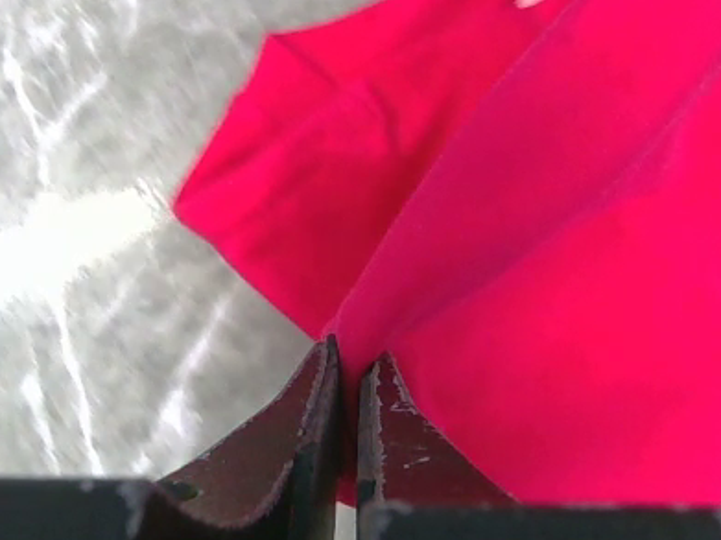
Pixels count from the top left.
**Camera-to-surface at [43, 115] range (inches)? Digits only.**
8.7

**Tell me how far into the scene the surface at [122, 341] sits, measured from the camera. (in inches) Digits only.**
9.0

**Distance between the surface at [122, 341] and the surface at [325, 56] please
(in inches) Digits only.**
4.4

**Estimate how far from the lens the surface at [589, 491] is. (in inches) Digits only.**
8.9

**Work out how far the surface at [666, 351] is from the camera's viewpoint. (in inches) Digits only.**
9.0

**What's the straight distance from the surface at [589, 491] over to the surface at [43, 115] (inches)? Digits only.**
8.1

